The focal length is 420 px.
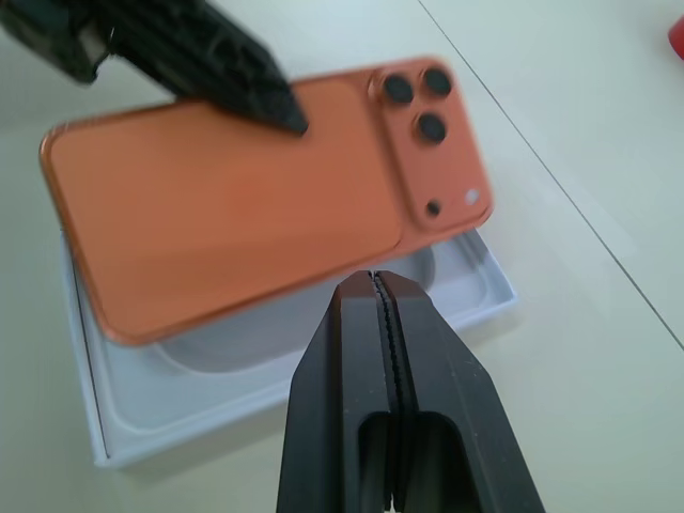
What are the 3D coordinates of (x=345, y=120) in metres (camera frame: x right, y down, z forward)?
(0.004, -0.054, 0.168)

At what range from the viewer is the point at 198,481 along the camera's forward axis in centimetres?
15.3

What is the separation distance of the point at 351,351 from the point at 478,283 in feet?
0.546

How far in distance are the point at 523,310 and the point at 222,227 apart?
0.156 m

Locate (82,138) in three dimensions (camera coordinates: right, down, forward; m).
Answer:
(-0.083, -0.038, 0.136)

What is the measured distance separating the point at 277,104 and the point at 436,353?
4.54 inches

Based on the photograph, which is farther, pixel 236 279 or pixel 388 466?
pixel 236 279

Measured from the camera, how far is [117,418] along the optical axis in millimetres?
158

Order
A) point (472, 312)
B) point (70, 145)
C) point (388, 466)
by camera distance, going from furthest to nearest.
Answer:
point (472, 312)
point (70, 145)
point (388, 466)

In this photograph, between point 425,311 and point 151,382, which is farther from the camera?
point 151,382

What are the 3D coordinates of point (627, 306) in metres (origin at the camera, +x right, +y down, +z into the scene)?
(0.162, 0.028, 0.231)

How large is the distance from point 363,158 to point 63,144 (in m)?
0.105

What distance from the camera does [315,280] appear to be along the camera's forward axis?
0.512 feet

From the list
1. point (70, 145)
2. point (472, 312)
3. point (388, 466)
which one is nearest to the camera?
point (388, 466)

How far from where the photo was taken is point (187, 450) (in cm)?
15.7

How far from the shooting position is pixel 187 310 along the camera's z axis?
139 mm

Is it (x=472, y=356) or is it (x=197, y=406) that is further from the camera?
(x=197, y=406)

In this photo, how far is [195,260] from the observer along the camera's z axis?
14.2cm

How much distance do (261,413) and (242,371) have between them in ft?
0.061

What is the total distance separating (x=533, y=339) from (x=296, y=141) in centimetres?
14.9

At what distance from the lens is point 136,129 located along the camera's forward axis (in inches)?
5.52

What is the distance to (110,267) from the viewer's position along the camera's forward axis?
0.135 meters

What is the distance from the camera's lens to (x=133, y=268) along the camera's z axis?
137mm
